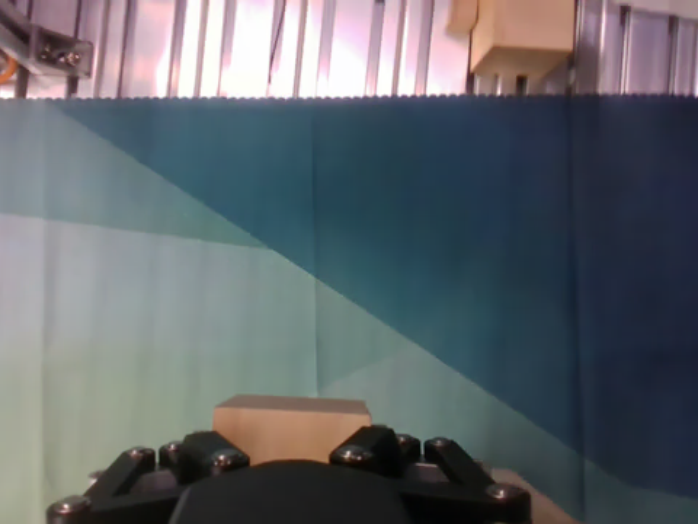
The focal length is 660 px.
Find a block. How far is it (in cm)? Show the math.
Pixel: (524, 29)
Edges: (473, 40), (573, 40)
Size in the image = 573 − 473 = 100 px
True size ≈ 7.2 cm
Depth = focal length × true size ÷ size in the image = 660 × 7.2 ÷ 100 = 47.5 cm
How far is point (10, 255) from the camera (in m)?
0.519
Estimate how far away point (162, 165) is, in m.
0.523
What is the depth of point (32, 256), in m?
0.519
